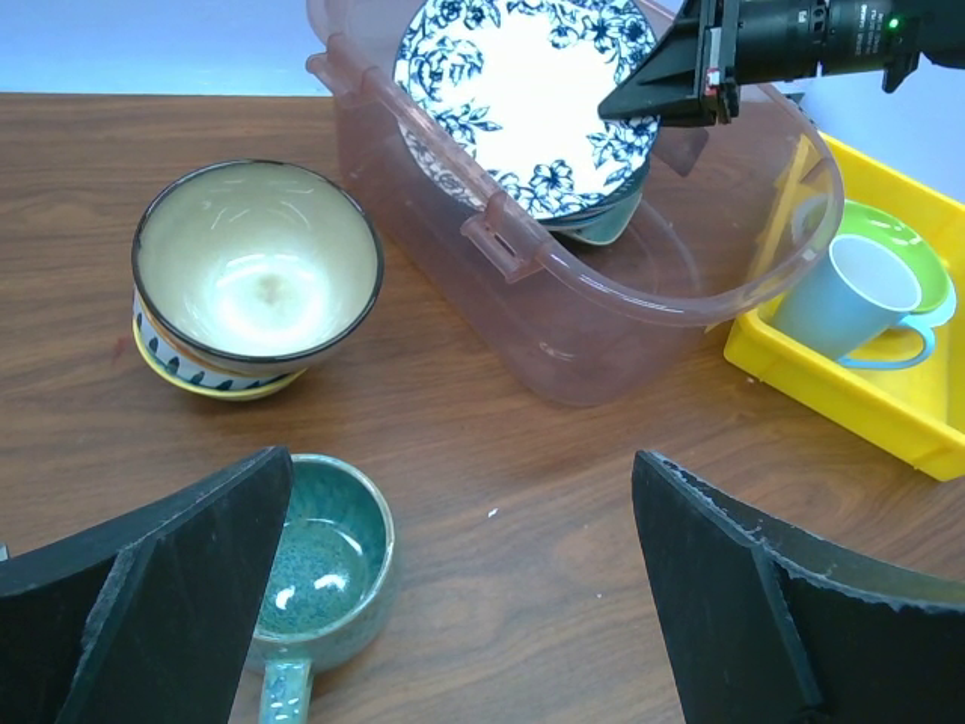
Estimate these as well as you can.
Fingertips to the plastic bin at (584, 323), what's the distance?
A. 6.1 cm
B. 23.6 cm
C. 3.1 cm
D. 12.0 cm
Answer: B
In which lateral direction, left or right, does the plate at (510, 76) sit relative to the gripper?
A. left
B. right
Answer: B
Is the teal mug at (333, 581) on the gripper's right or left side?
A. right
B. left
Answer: B
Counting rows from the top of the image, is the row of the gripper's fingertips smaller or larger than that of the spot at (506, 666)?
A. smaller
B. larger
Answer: A
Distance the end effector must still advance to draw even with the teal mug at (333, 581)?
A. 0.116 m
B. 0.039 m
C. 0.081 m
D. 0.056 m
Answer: D
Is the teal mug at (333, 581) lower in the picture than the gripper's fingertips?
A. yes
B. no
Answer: A
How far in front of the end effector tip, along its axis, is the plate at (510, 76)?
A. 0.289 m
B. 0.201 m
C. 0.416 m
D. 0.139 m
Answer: C
